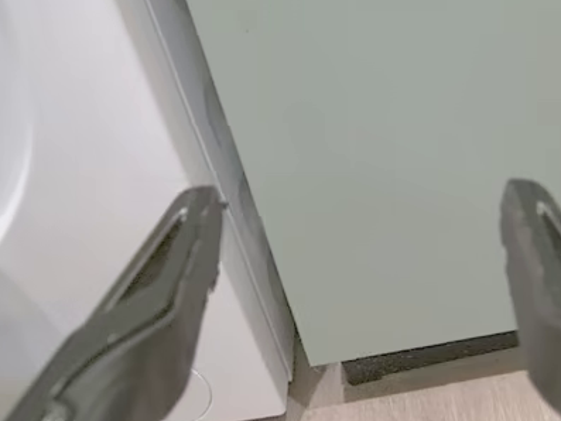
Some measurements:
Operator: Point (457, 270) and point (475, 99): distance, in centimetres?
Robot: 16 cm
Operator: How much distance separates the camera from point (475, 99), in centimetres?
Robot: 46 cm
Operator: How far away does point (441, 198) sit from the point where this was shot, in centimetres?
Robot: 51 cm
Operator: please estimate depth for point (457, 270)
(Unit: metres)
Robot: 0.56 m
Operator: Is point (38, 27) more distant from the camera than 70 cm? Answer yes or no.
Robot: No
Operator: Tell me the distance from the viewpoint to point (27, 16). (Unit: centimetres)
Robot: 42 cm
